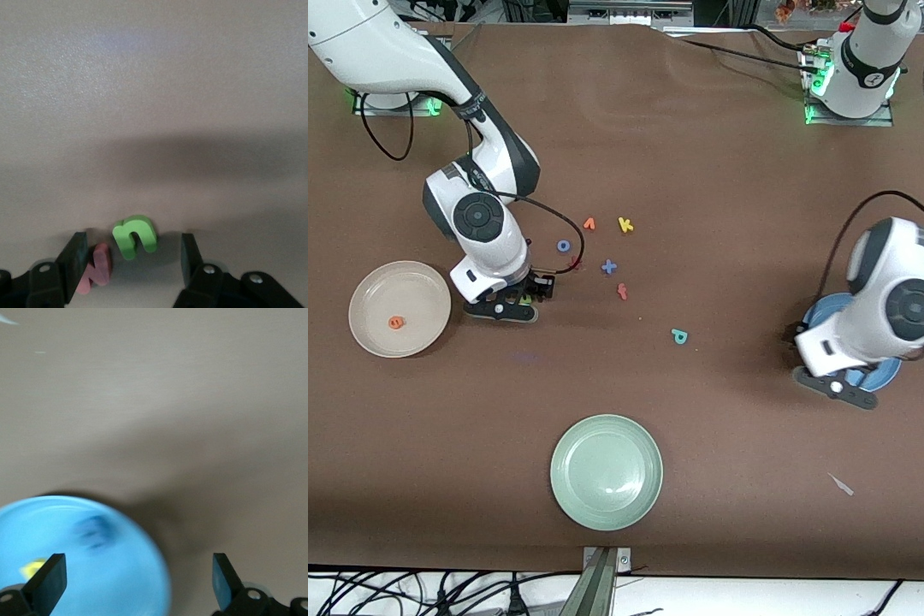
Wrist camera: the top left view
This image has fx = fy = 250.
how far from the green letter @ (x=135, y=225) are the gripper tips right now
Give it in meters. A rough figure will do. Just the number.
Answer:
0.02
